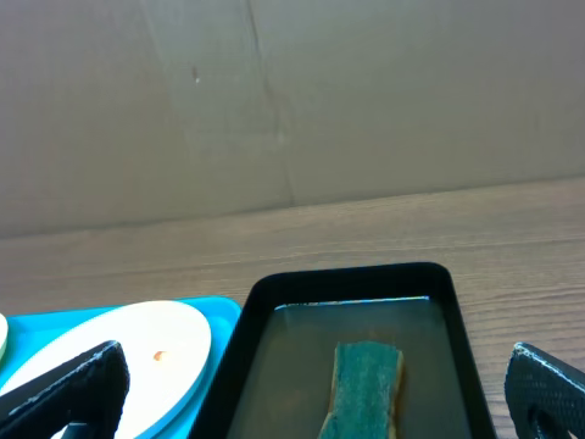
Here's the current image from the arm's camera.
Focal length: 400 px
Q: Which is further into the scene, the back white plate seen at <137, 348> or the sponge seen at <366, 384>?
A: back white plate
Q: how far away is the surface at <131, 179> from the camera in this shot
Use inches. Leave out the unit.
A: 26.9
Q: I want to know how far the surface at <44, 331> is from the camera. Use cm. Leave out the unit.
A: 46.7
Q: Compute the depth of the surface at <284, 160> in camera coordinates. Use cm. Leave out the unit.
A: 61.9
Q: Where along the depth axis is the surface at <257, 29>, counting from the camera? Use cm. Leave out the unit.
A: 53.6
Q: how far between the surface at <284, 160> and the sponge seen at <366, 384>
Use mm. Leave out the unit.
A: 408
